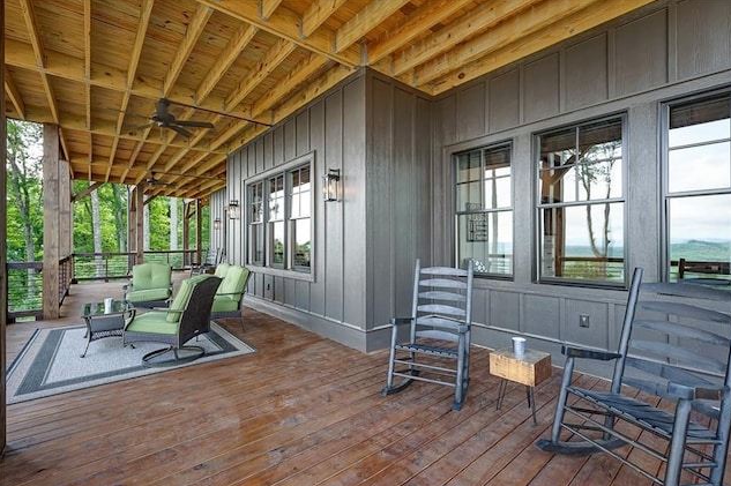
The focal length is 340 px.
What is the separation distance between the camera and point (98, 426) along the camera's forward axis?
2422mm

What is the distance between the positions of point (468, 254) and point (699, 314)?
2681mm

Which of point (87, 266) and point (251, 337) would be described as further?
point (87, 266)

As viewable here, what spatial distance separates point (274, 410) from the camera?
8.69ft

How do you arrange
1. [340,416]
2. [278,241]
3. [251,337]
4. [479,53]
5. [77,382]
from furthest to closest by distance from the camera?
[278,241]
[251,337]
[479,53]
[77,382]
[340,416]

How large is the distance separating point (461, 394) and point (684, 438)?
1.40m

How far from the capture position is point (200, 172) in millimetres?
10044

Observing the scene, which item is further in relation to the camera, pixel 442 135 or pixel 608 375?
pixel 442 135

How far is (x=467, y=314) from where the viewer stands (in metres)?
2.95

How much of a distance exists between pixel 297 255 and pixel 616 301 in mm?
4232

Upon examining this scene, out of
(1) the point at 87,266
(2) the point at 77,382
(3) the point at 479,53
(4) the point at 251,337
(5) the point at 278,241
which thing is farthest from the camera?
(1) the point at 87,266

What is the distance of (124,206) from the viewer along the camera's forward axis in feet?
62.6

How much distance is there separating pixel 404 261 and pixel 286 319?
235 centimetres

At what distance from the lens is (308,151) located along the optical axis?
516 centimetres

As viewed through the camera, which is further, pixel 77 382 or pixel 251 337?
pixel 251 337

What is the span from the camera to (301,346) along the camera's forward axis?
14.0ft

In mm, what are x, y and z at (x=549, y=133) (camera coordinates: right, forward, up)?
(2019, 3781, 1206)

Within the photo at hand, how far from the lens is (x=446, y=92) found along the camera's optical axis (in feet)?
15.4

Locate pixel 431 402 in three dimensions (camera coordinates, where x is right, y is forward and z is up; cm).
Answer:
(54, 280, -130)

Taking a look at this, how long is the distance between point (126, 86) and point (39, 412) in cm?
405

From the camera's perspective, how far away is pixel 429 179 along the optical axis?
4.82 m

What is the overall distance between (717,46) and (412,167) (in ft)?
9.58

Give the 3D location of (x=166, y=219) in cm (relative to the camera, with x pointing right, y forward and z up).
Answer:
(-1199, 2088, 139)
